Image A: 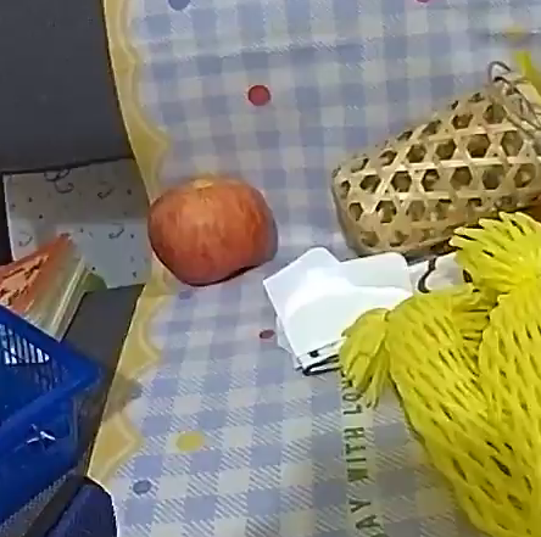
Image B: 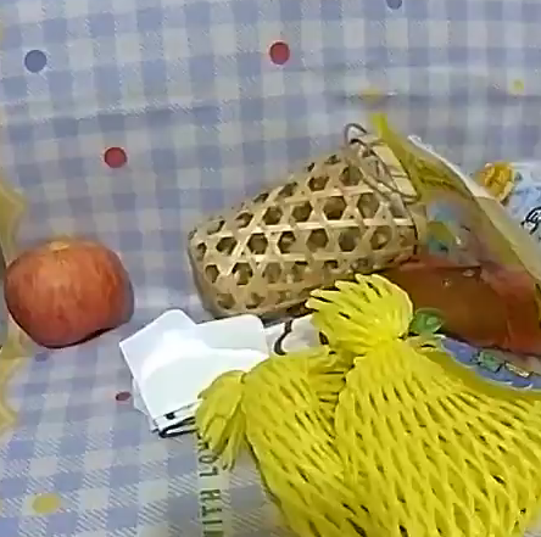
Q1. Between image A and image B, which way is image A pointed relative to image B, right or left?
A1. Left.

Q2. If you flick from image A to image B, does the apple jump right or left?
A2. Left.

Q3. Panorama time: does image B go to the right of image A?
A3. Yes.

